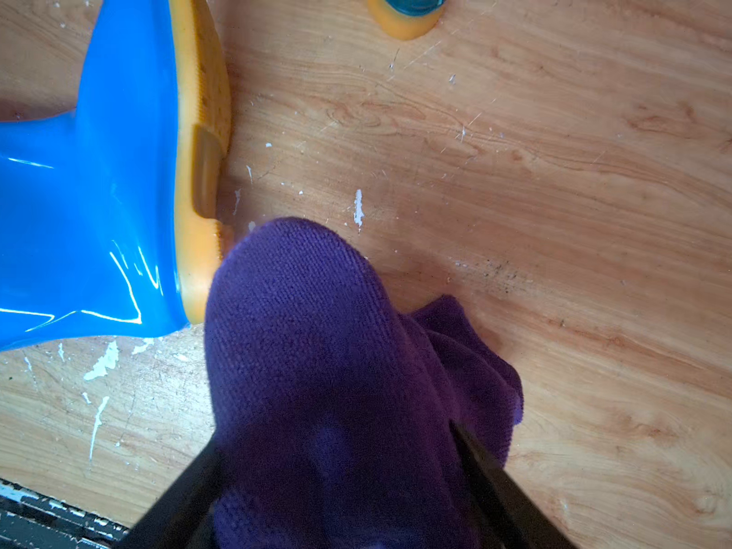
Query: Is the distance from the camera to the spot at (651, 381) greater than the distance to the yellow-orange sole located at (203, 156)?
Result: Yes
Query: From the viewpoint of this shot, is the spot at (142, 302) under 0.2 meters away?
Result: Yes
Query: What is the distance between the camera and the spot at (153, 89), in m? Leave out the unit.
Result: 0.14
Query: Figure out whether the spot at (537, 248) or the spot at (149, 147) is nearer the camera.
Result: spot at (149, 147)
